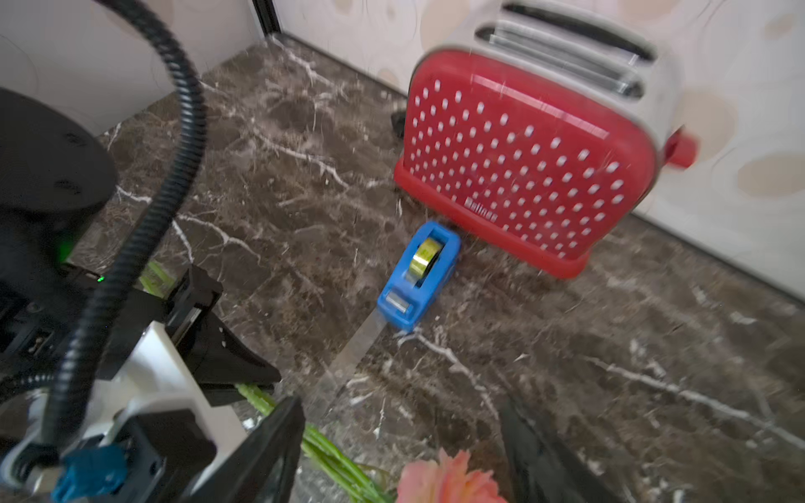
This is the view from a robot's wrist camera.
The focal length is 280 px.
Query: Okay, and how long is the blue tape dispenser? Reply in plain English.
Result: Approximately 0.121 m.
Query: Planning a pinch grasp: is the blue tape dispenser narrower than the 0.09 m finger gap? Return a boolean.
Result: True
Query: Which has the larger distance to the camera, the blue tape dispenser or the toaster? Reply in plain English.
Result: The farther one is the blue tape dispenser.
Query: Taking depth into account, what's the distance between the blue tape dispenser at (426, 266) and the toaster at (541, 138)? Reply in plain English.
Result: Around 0.156 m.
